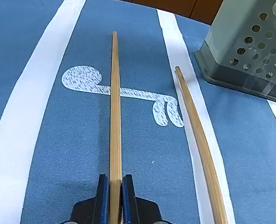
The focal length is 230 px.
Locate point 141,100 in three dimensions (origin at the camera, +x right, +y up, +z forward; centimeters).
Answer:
(0.3, 0.9, 18.5)

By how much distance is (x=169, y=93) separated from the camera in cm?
20.3

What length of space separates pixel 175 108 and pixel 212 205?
85mm

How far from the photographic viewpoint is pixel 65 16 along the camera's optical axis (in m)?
0.24

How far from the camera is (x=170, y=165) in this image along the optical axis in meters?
0.15

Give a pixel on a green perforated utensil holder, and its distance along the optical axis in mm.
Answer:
(269,42), 198 mm

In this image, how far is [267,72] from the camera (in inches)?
9.03

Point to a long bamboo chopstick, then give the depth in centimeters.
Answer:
[115, 106], 16.6 centimeters

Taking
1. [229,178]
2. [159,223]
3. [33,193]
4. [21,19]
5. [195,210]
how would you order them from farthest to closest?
[21,19]
[229,178]
[195,210]
[33,193]
[159,223]

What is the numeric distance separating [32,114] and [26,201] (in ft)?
0.20

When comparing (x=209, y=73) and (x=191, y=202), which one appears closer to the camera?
(x=191, y=202)

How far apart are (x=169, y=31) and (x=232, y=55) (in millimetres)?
106

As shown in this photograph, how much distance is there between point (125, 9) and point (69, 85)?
0.580ft

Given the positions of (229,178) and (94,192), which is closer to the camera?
(94,192)

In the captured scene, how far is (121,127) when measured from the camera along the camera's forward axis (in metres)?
0.16

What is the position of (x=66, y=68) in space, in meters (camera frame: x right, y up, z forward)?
(-0.059, 0.037, 0.186)

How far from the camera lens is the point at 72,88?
0.17 meters

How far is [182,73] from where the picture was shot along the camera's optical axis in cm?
23.1

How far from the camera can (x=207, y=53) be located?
0.24m
